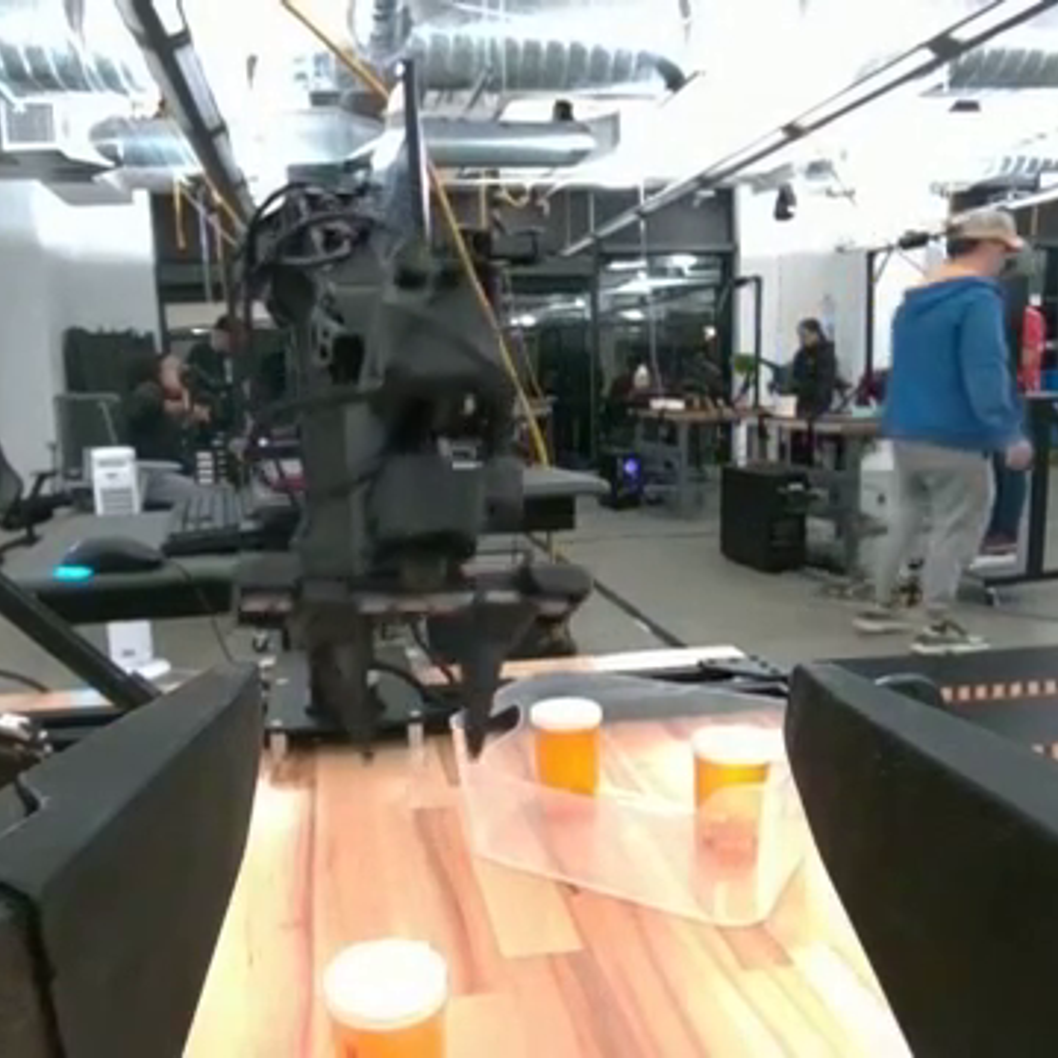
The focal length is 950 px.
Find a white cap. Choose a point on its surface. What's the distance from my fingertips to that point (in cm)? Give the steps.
Where the fingertips would meet: pixel (541, 695), depth ≈ 10.9 cm
White cap: pixel (383, 980), depth ≈ 35.3 cm
Forward = object depth − fingertip depth = 35.3 − 10.9 = 24.4 cm
Right of the fingertips ≈ -3.5 cm
Down from the fingertips ≈ 14.8 cm
Total distance = √(forward² + right² + down²) = √(24.4² + (-3.5)² + 14.8²) = 28.8 cm
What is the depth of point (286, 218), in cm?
69.4
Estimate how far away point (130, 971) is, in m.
0.072
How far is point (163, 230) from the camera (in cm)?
512.5
